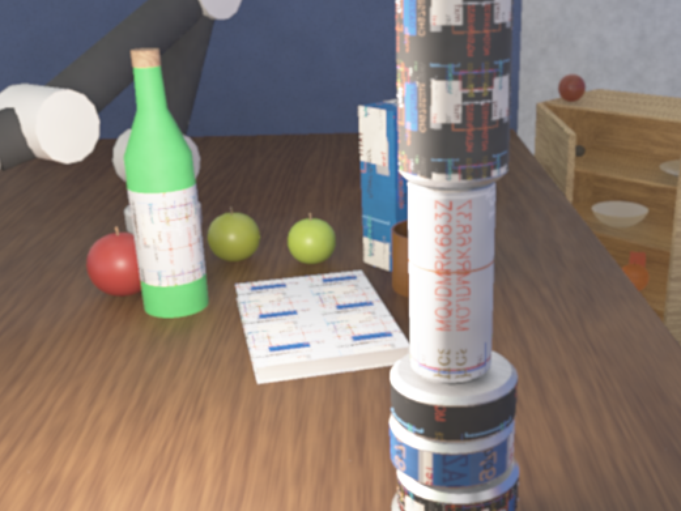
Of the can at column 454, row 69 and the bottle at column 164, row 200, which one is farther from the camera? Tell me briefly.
Probably the bottle.
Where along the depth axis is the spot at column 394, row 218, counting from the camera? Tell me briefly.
It's 112.1cm away.
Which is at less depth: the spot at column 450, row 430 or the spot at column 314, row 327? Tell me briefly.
Looks like the spot at column 450, row 430.
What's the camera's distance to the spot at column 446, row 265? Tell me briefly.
Close to 52.5cm.
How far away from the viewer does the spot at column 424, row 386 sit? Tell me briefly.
I'd estimate 55.5cm.
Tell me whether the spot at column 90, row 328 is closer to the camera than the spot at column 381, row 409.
no
